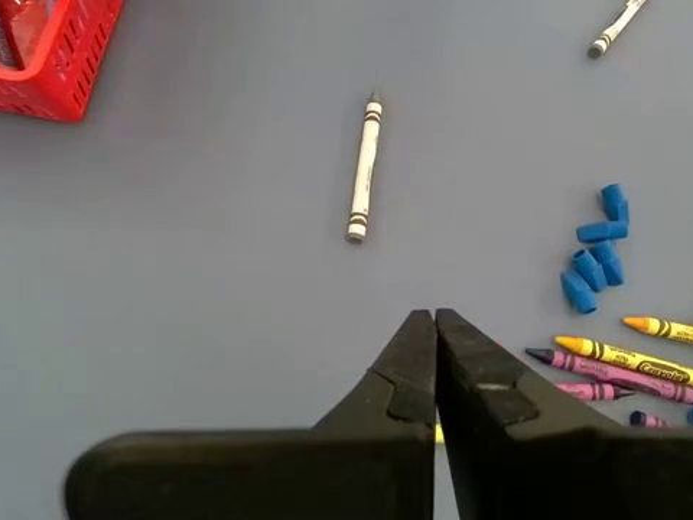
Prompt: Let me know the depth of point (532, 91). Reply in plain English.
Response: In camera coordinates, point (532, 91) has a depth of 27.5 cm.

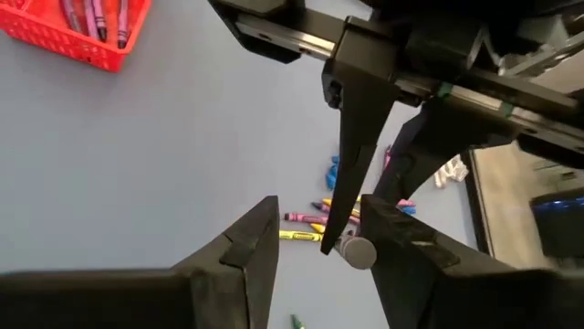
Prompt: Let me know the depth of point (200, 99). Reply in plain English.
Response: In camera coordinates, point (200, 99) has a depth of 33.7 cm.

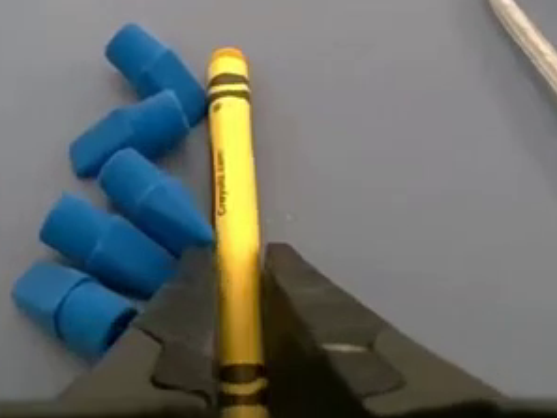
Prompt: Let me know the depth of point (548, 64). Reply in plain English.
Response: In camera coordinates, point (548, 64) has a depth of 13.1 cm.

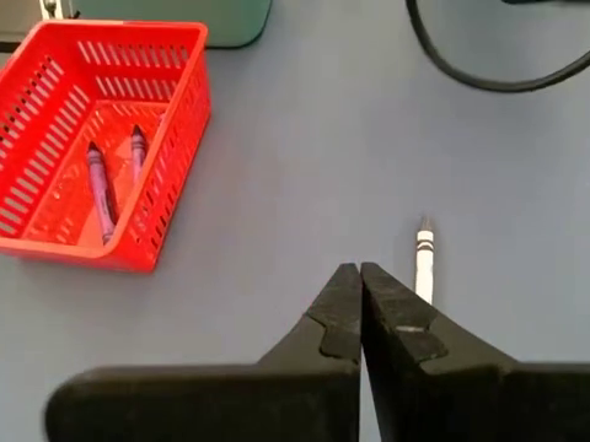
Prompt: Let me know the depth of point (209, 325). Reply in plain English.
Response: In camera coordinates, point (209, 325) has a depth of 20.9 cm.

